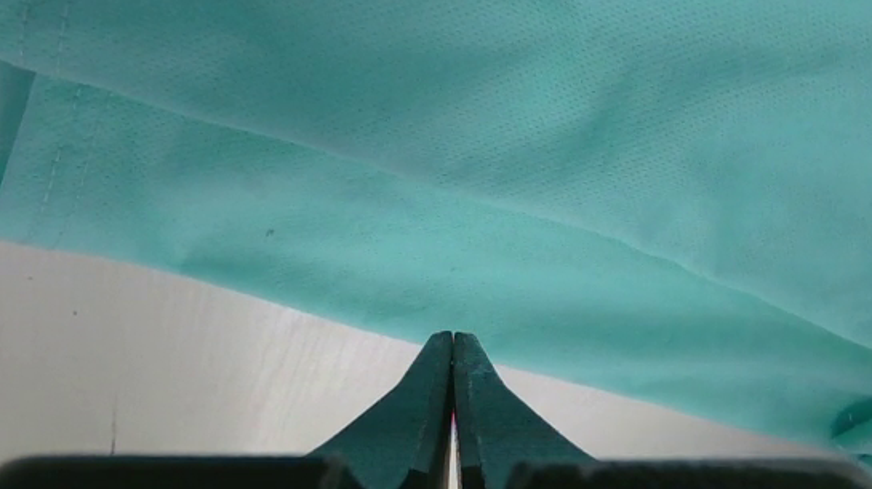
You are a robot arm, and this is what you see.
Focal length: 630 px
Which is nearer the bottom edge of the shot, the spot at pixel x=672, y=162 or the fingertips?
The fingertips
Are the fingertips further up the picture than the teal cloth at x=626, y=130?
No
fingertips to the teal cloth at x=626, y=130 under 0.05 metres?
No
